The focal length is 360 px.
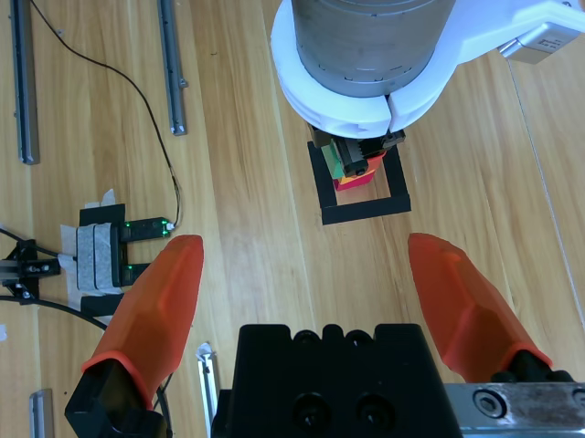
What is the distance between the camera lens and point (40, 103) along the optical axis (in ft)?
1.48

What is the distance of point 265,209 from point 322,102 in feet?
0.85

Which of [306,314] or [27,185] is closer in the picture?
[306,314]

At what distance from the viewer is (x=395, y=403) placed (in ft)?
0.22

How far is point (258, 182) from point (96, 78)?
25.2cm

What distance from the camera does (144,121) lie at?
1.445 feet

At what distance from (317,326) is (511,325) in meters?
0.32

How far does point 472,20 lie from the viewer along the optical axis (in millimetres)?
169

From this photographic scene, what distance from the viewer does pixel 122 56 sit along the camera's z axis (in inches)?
17.92

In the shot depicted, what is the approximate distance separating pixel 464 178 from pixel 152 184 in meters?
0.37

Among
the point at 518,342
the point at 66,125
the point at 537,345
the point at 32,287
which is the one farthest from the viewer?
the point at 66,125

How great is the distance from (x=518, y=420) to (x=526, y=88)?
470mm

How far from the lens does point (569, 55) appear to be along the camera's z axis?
426mm

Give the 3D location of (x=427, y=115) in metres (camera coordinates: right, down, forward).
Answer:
(0.161, -0.132, 0.424)

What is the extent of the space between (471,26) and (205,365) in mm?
370

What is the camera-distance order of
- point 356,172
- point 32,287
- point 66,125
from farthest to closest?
point 66,125, point 32,287, point 356,172

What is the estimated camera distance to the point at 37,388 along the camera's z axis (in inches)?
15.74

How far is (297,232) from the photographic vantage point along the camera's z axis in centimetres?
41.1

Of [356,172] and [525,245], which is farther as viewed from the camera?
[525,245]

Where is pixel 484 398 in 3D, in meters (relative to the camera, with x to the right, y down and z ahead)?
(0.041, 0.036, 0.075)

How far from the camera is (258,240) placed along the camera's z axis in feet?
1.35

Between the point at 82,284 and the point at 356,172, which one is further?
the point at 82,284

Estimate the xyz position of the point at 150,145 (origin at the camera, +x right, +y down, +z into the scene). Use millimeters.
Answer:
(-174, -99, 436)
